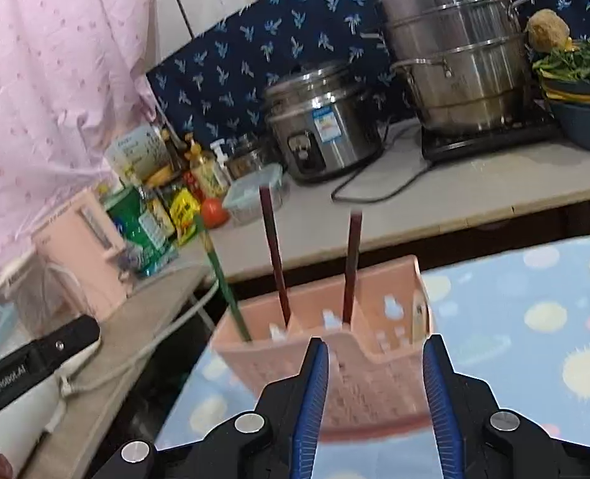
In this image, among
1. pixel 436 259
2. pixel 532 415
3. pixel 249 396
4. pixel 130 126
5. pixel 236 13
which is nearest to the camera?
pixel 532 415

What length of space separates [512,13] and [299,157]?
21.98 inches

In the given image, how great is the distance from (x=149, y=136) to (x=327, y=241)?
88.1cm

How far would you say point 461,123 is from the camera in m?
0.670

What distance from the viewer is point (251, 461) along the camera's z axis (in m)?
0.070

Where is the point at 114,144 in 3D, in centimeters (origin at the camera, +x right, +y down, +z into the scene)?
(-58.0, -29.4, 109.7)

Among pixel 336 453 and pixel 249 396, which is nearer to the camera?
pixel 336 453

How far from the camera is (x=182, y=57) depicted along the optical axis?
44.58 inches

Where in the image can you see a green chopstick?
(226,285)

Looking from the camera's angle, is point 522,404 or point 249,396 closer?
point 522,404

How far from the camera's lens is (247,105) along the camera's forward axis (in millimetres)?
1187

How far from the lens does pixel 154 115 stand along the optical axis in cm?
127.0

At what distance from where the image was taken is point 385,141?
1.010m

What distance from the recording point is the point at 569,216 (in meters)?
0.585

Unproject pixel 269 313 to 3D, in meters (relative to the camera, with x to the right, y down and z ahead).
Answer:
(-0.025, 0.069, 0.359)

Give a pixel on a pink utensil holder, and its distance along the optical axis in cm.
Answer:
[361,366], 28.1 cm

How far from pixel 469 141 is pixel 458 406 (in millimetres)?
694

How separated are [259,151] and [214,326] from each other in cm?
52.5

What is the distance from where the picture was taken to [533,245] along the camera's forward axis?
2.047ft
